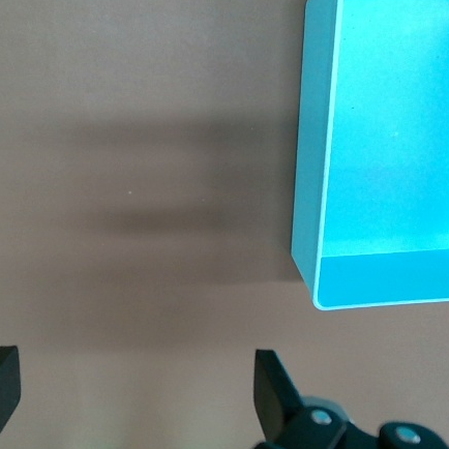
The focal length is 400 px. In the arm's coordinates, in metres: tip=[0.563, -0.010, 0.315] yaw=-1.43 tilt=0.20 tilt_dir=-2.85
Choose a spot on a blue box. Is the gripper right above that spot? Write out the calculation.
Blue box: at (310, 171)
Where the gripper would land: (146, 180)
Offset right in the image ≈ 0.170 m
Offset up in the image ≈ 0.019 m
Image right, in the arm's axes = (cos(yaw), sin(yaw)) = (cos(-1.43), sin(-1.43)) = (0.140, -0.990)
Image up, in the arm's axes = (-sin(yaw), cos(yaw)) = (0.990, 0.140)
Move = offset right × image right + offset up × image up = 0.170 × (0.140, -0.990) + 0.019 × (0.990, 0.140) = (0.043, -0.166) m
Target = tip + move = (0.563, -0.010) + (0.043, -0.166) = (0.606, -0.176) m
Length of the move = √(0.043² + (-0.166)²) = 0.171 m
Lined up (within 0.02 m)? 0.171 ≥ 0.02, so no
